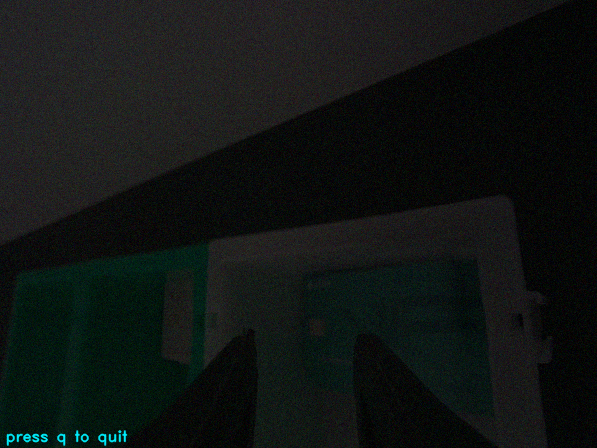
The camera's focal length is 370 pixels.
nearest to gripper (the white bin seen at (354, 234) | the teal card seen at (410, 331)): the white bin
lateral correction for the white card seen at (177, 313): left
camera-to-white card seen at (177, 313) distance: 0.25 meters
